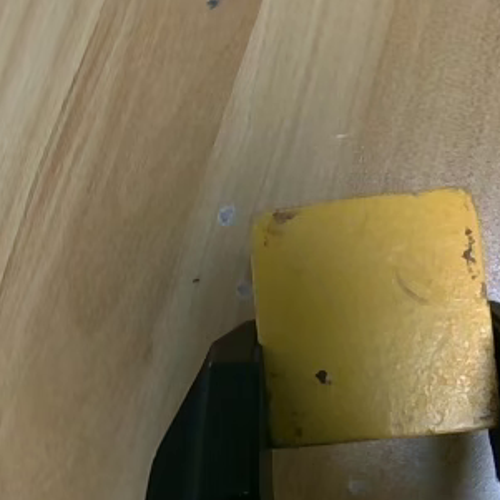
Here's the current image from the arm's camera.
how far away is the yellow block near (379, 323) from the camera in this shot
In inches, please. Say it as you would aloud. Four inches.
